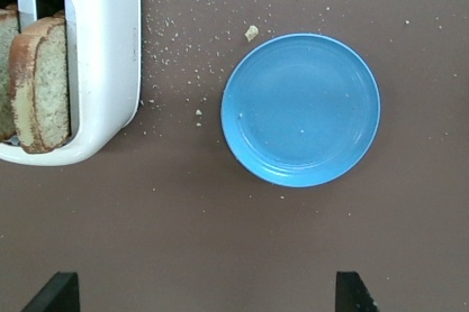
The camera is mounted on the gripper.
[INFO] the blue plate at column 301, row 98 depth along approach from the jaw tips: 40 centimetres
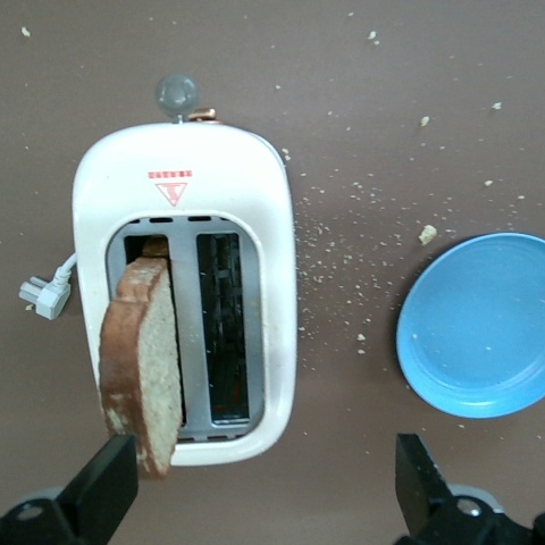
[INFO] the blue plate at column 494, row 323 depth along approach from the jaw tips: 29 centimetres
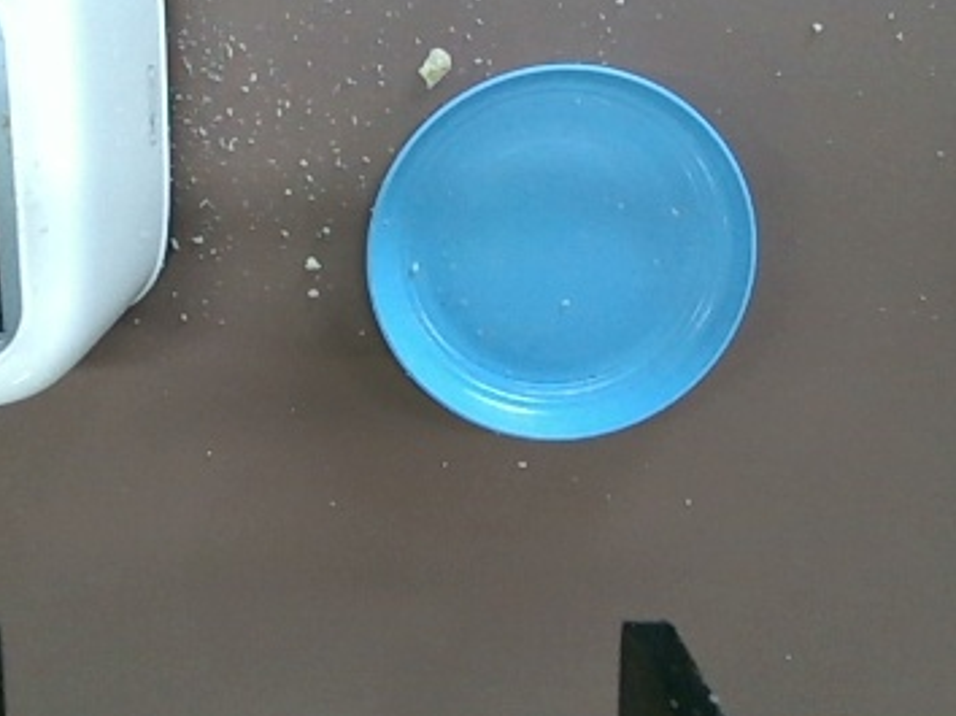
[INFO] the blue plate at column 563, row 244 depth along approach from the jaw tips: 39 centimetres
